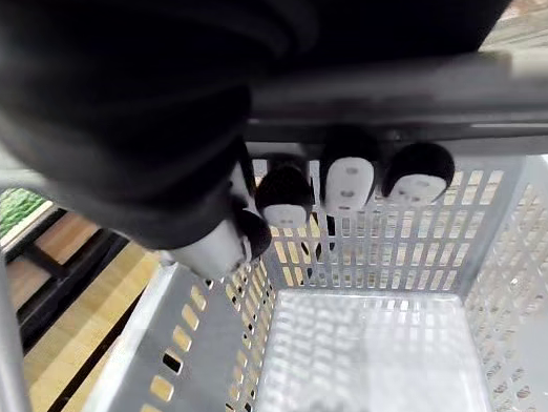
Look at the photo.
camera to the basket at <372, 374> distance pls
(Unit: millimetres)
303
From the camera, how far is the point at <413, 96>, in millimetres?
72
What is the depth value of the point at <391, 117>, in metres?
0.075
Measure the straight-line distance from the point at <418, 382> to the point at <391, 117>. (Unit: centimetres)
30.7
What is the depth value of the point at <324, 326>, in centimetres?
35.0
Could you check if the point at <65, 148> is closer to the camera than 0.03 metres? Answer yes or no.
No.
